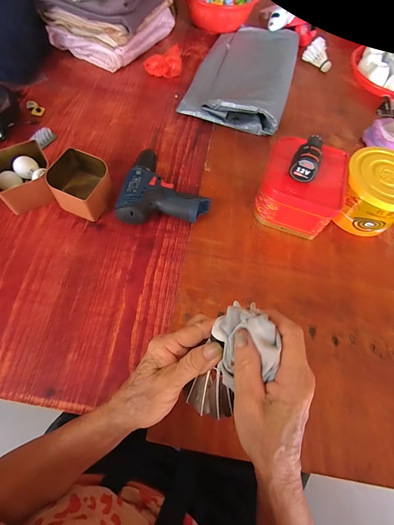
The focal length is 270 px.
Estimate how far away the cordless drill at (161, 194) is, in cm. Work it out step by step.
Edge pixels: (115, 202), (210, 202)
Real span ≈ 18.1 cm
Apparent span = 210 − 115 = 95 px
Depth = focal length × real span / apparent span = 270 × 18.1 / 95 = 51.4 cm
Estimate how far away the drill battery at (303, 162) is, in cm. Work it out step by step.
Edge pixels: (315, 135), (299, 182)
Real span ≈ 8.2 cm
Apparent span = √((315 − 299)² + (182 − 135)²) = 50 px
Depth = focal length × real span / apparent span = 270 × 8.2 / 50 = 44.3 cm
